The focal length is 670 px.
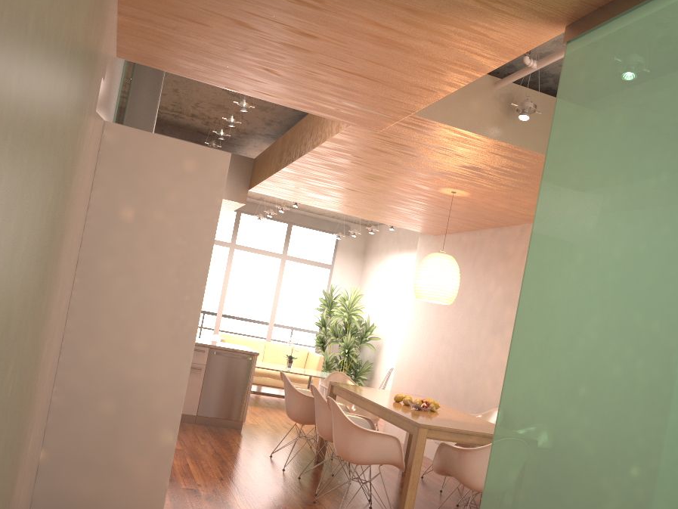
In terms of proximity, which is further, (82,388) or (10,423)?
(82,388)

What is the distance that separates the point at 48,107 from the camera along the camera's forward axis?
1434 millimetres

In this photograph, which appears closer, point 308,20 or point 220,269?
point 308,20

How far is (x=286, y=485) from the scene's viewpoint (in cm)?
540

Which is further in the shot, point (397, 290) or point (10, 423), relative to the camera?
point (397, 290)

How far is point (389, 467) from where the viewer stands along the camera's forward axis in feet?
22.8

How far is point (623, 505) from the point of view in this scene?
5.67 feet

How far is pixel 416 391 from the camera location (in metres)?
8.58

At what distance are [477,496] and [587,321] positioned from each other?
484 cm

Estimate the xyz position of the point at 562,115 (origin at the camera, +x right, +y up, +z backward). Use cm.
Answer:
(78, 48, -240)

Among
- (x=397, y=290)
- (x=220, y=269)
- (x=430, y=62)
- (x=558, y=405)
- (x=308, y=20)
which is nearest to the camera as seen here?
(x=558, y=405)

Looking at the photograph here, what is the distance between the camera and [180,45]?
11.1ft

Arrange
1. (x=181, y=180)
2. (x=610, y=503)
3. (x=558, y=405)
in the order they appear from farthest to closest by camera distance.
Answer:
1. (x=181, y=180)
2. (x=558, y=405)
3. (x=610, y=503)

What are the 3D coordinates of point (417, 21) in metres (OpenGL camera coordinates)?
(0.30, 0.90, -2.67)

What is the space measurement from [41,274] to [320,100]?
2.27 m

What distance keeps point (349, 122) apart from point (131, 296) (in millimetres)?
1659

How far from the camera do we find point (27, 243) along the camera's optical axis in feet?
4.87

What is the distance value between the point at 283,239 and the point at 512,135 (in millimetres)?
8696

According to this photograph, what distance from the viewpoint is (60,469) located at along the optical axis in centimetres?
360

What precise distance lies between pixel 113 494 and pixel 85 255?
1.37 m

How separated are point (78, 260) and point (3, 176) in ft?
9.13

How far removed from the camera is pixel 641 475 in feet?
5.58

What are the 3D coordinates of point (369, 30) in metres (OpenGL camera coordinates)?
(0.13, 0.91, -2.83)
